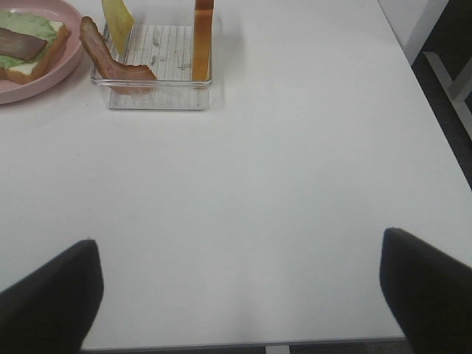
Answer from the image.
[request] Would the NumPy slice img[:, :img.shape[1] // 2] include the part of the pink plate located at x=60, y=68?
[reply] yes
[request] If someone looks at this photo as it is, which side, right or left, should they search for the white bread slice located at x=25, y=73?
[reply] left
